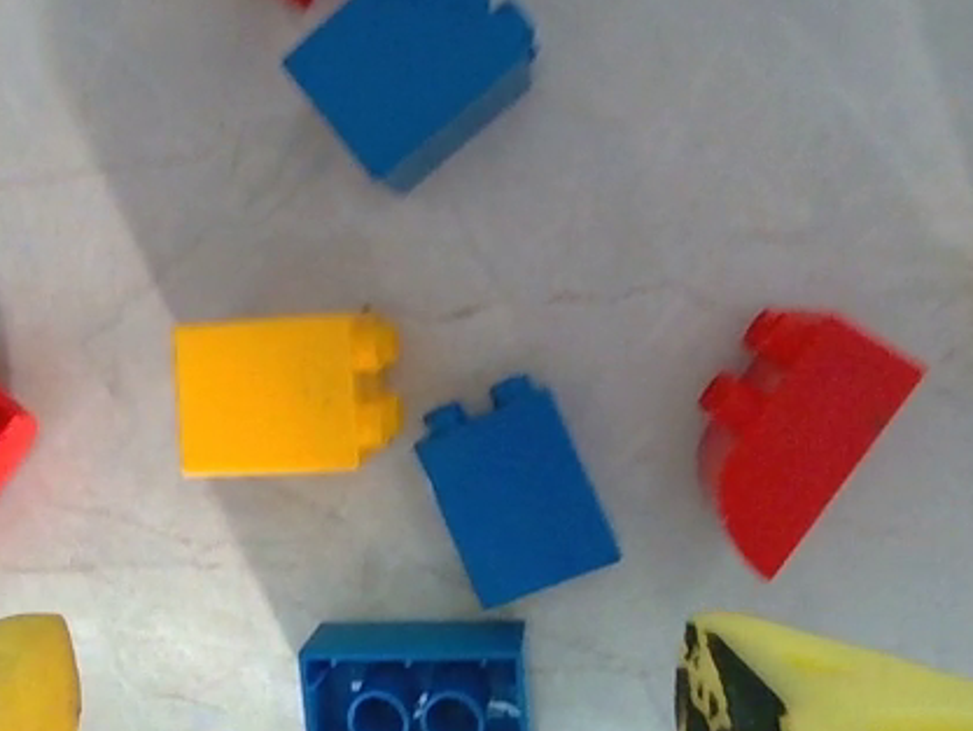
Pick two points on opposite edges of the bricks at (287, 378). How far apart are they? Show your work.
Actual size ~ 3.2 cm
Opposite edges: (285, 315), (292, 471)
Apparent size = sqrt((292 - 285)**2 + (471 - 315)**2) = 156 px
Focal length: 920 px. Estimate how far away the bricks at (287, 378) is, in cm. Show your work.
Distance = focal length * actual size / apparent size = 920 * 3.2 / 156 = 18.9 cm
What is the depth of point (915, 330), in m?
0.19
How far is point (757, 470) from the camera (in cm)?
16.8
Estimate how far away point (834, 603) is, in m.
0.19
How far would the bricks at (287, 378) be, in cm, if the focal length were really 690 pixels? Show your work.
Distance = focal length * actual size / apparent size = 690 * 3.2 / 156 = 14.2 cm
